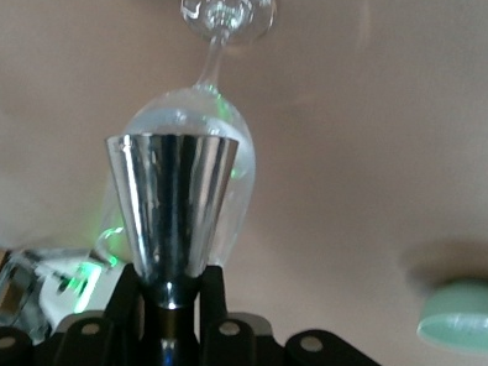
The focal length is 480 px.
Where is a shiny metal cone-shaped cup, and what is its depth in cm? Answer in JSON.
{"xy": [171, 177], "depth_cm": 12.8}
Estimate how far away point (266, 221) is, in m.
0.585
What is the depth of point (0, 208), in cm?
72.0
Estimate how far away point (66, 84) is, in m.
0.453
